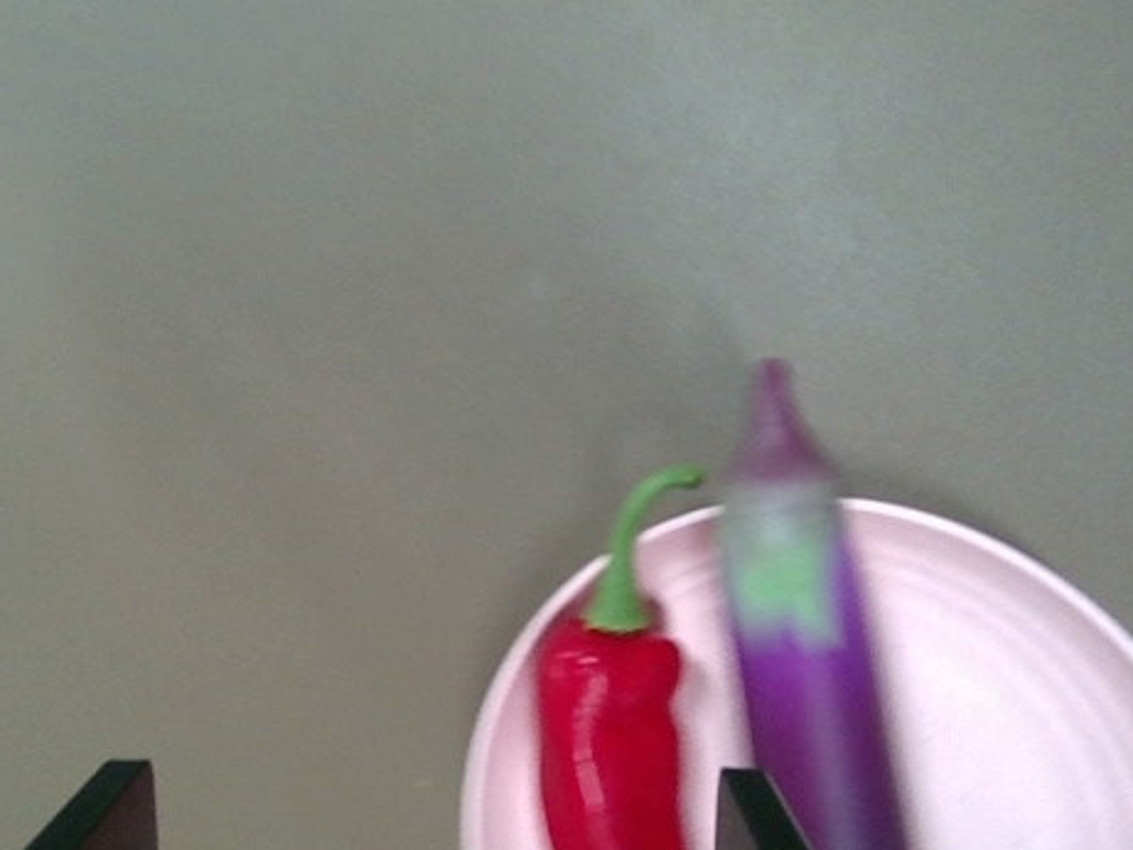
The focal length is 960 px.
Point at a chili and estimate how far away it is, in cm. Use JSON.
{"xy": [618, 811], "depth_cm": 26.0}
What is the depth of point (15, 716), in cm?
40.6
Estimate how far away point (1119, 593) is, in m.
0.247
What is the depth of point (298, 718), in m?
0.348
